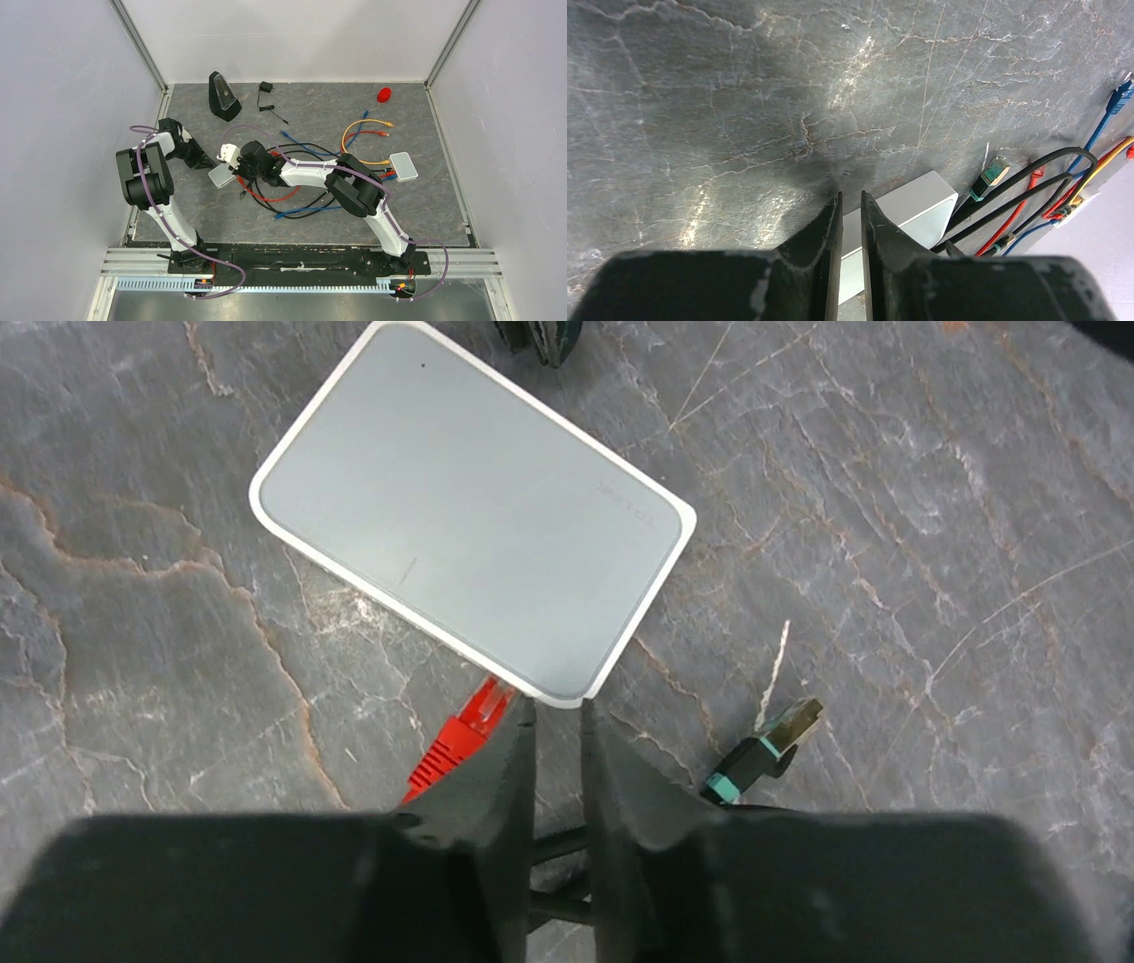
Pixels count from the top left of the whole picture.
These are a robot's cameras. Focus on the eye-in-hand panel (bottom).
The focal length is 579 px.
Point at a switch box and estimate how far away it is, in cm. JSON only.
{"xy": [468, 509], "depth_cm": 16.1}
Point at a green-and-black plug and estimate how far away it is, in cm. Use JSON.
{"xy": [762, 761], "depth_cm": 17.9}
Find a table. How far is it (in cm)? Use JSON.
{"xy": [936, 522], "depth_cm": 20.5}
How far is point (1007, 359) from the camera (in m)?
0.215
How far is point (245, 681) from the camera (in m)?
0.160
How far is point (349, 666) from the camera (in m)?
0.166
